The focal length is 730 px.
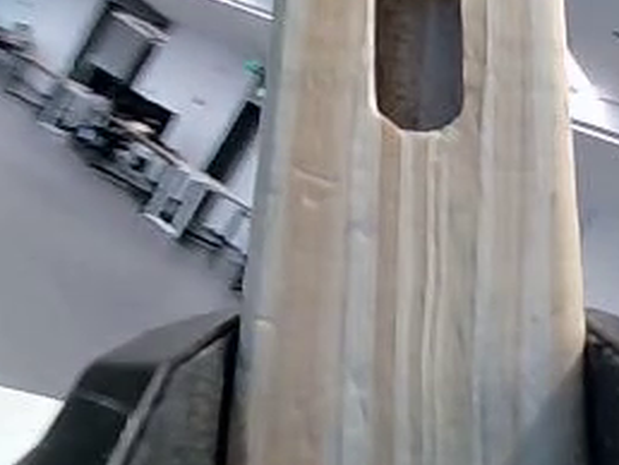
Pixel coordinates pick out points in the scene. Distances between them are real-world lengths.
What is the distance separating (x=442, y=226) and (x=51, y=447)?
4.9 cm

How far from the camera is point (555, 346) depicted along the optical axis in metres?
0.082

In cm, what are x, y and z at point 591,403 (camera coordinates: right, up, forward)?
(3.2, -2.0, 7.9)

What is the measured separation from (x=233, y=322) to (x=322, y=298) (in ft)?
0.037

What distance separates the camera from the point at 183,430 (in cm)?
7.4

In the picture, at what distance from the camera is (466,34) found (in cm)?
9.7

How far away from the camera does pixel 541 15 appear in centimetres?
9.8

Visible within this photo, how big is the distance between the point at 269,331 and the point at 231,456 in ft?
0.048

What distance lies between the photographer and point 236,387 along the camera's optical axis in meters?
0.085

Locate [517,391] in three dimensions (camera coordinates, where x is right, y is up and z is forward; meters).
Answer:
(0.024, -0.018, 0.080)

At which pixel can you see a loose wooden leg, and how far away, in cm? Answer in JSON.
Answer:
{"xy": [409, 262], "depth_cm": 8.7}

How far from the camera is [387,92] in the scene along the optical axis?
101mm

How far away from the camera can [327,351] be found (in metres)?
0.084

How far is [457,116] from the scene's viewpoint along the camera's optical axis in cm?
9.4
